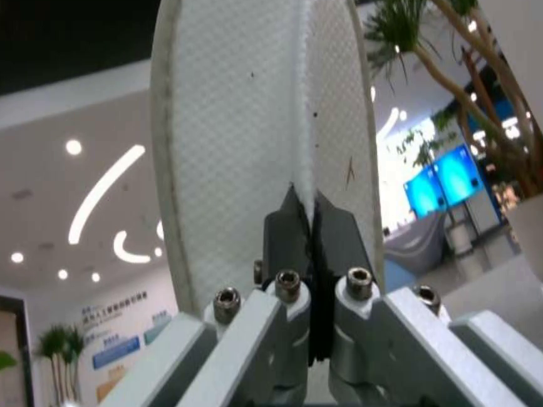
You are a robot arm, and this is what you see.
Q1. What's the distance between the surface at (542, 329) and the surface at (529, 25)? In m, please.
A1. It comes to 1.0 m.

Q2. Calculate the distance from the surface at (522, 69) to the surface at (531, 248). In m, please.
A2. Estimated: 0.7 m.

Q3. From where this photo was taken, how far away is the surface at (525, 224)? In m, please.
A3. Roughly 1.6 m from the viewpoint.

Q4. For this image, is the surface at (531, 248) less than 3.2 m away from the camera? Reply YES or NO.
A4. YES.

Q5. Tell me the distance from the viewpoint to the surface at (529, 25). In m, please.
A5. Approximately 1.2 m.

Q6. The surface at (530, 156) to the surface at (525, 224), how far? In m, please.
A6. 0.3 m or so.

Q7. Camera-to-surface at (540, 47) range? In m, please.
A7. It's roughly 1.2 m from the lens.

